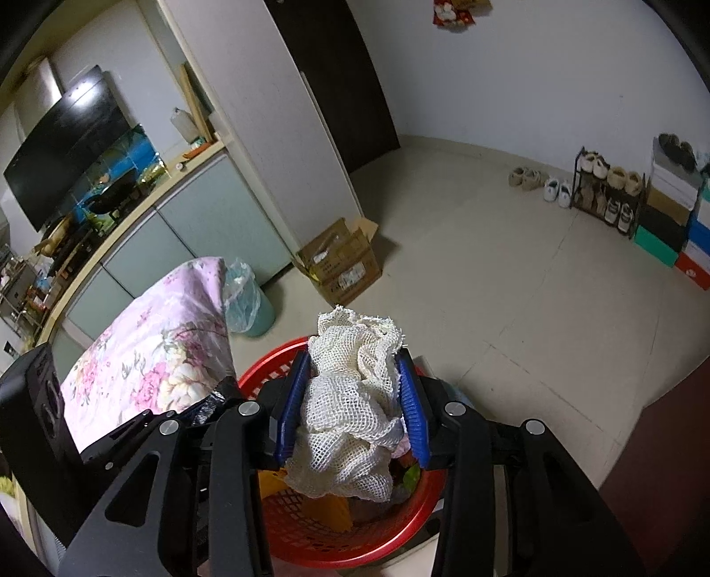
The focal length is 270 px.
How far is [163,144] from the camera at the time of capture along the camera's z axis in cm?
111.3

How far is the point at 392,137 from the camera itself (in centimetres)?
205.1

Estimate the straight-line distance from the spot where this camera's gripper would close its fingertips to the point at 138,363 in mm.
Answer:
363

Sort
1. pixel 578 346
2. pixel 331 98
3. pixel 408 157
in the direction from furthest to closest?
pixel 408 157 → pixel 331 98 → pixel 578 346

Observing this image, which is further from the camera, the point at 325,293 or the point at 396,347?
the point at 325,293

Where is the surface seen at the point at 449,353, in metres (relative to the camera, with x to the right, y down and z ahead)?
(0.330, 0.211, 0.875)

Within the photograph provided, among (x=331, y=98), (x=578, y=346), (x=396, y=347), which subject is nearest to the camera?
(x=396, y=347)

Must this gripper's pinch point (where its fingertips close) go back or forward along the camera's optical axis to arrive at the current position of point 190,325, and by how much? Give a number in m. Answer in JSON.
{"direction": "forward", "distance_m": 0.196}

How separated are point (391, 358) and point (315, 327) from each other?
106.0 centimetres

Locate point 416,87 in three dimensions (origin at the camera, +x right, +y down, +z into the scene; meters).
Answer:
(0.466, -1.474, 1.532)

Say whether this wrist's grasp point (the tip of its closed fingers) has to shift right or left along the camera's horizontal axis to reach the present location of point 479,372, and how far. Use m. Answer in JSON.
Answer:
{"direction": "right", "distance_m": 0.410}

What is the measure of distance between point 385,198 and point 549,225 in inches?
38.38

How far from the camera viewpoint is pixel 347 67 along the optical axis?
59.49 inches

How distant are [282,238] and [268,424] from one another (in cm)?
129.4

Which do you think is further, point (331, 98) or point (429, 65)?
point (331, 98)

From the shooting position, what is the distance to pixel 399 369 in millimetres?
103

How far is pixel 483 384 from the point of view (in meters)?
0.762

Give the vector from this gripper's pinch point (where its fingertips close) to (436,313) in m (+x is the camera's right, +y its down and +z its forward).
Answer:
(0.314, 0.046, 0.863)

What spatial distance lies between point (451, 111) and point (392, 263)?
1.262 meters

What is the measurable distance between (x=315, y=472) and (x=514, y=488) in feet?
0.205

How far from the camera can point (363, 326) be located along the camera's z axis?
4.65 inches

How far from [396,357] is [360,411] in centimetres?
3.1

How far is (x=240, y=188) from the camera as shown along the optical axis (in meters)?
1.066

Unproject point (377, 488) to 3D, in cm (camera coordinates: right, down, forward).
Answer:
(0.9, 7.2, 8.0)

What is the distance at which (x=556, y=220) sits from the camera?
40.94 inches

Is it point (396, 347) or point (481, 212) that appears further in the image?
point (481, 212)

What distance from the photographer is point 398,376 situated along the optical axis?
10.0cm
